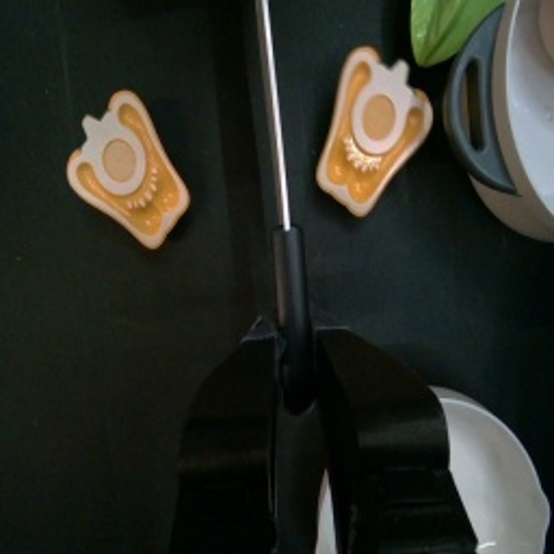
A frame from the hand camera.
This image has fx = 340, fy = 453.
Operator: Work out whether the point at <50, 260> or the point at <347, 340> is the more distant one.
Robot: the point at <50, 260>
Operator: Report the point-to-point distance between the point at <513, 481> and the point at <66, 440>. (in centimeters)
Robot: 25.2 cm
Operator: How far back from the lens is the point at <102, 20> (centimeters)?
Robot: 19.6 cm
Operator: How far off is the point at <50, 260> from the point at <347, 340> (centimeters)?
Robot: 18.5 cm
